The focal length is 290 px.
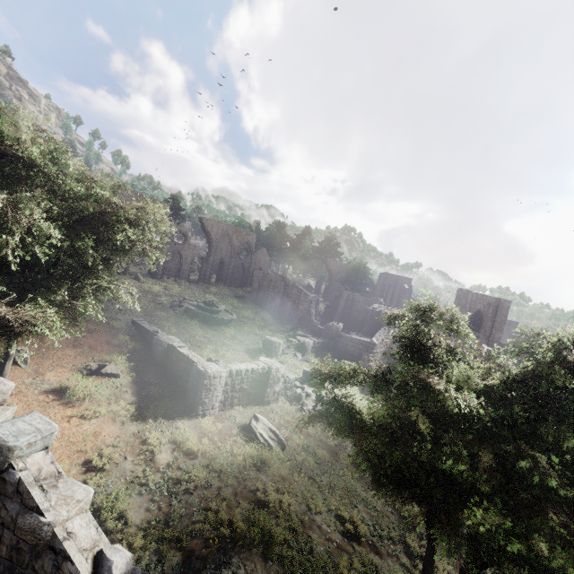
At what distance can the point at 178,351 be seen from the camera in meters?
16.9

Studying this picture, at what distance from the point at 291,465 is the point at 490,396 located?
9968 mm

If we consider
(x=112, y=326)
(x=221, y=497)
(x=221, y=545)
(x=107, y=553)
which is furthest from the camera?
(x=112, y=326)

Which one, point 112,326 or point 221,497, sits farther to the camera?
point 112,326

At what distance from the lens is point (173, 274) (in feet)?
128

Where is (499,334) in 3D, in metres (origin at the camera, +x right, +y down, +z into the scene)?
(26.42, 5.98, 35.75)

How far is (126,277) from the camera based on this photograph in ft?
106

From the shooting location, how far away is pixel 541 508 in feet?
16.1

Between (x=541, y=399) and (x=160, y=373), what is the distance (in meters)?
17.1

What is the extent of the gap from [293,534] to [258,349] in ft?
54.1

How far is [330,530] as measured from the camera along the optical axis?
11000 mm

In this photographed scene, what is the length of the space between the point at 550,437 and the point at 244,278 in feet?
147

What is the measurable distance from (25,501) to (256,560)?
7.15 m

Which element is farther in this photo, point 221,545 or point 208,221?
point 208,221

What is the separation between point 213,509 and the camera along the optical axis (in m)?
10.1

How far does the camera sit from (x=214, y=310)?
95.8 ft

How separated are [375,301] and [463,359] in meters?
32.8

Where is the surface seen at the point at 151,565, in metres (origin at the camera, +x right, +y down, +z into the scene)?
(-3.74, 7.68, 7.91)

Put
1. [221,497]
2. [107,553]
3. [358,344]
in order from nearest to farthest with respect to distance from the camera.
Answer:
[107,553] < [221,497] < [358,344]

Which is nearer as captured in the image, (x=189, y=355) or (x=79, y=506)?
(x=79, y=506)

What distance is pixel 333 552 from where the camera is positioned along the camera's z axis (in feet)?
33.2

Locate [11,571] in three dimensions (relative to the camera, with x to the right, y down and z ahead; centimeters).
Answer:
(-455, 470, 474)

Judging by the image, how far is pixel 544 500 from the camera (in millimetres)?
5359
